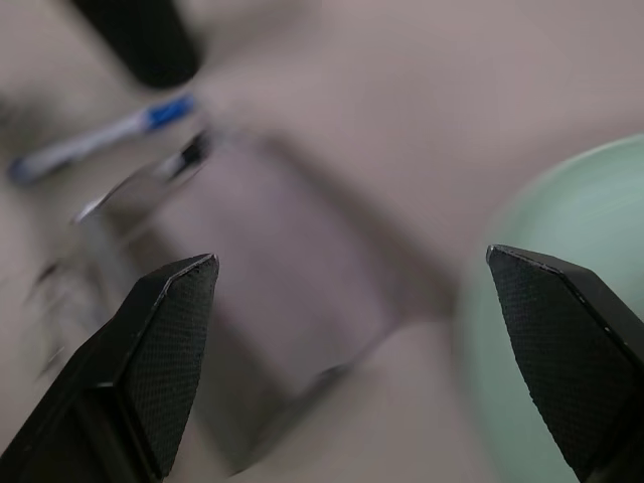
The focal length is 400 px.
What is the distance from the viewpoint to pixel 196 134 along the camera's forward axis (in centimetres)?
25.2

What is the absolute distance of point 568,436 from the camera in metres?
0.070

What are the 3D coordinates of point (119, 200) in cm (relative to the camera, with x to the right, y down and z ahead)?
(-12.0, -2.5, 24.0)

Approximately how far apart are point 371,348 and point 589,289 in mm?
116

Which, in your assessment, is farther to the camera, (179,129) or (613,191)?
(179,129)

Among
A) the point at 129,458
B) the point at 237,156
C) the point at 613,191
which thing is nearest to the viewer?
the point at 129,458

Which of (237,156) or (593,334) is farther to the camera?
(237,156)

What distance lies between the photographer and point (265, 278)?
20.1 centimetres

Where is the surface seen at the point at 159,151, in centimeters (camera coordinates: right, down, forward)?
(-10.0, -5.7, 25.2)

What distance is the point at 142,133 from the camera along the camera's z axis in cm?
26.2

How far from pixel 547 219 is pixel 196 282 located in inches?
6.37

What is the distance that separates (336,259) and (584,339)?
0.452 feet

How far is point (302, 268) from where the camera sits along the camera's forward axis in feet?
0.656

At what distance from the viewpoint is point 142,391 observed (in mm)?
61

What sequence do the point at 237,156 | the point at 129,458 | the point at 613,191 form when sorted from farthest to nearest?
the point at 237,156 → the point at 613,191 → the point at 129,458

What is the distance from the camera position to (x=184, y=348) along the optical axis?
7.9cm

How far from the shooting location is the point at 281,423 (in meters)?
0.169

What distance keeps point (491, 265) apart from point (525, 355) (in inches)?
0.99

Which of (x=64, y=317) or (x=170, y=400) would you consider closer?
(x=170, y=400)

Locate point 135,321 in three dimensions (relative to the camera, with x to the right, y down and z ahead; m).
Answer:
(-0.030, 0.013, 0.065)

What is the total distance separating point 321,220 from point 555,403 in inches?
5.85

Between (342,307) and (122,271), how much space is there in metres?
0.124

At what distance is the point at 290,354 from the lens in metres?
0.180
